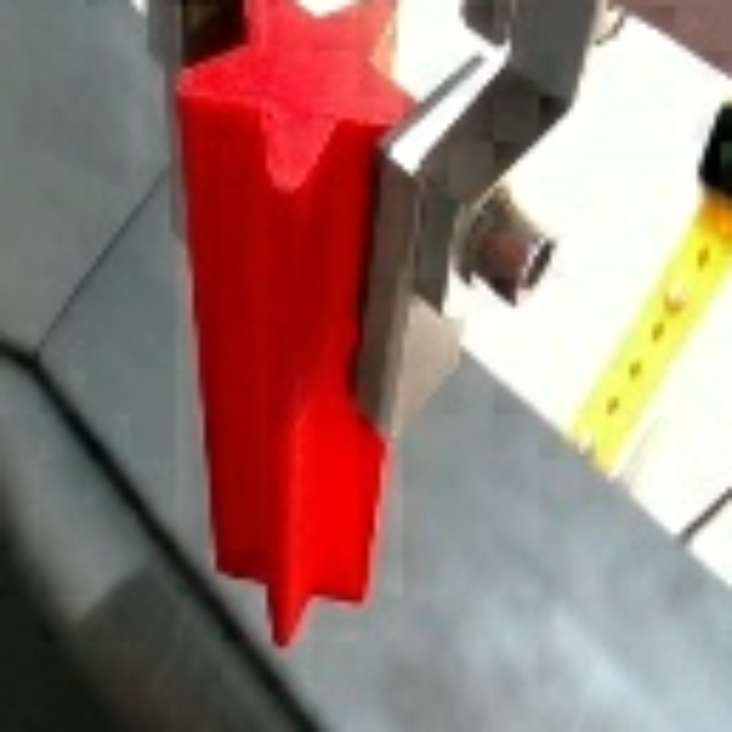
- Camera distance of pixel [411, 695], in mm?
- That's 357mm.
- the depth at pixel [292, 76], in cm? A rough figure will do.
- Approximately 12cm.
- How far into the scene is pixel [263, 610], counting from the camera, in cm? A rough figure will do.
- About 37cm from the camera.
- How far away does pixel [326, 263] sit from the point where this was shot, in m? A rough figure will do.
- I'd say 0.12m.
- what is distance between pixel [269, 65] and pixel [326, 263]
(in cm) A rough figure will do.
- Approximately 2cm.
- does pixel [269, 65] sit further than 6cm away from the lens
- yes
